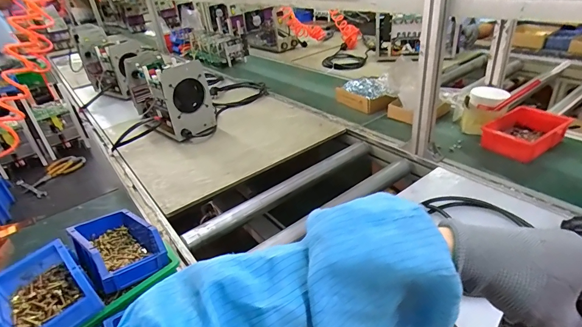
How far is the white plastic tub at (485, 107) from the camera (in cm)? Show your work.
Edges: (462, 110), (507, 110)
Actual span ≈ 12.4 cm
Span in pixels = 507 − 462 = 45 px
Focal length ≈ 340 px
Depth = focal length × actual span / span in pixels = 340 × 12.4 / 45 = 93.7 cm
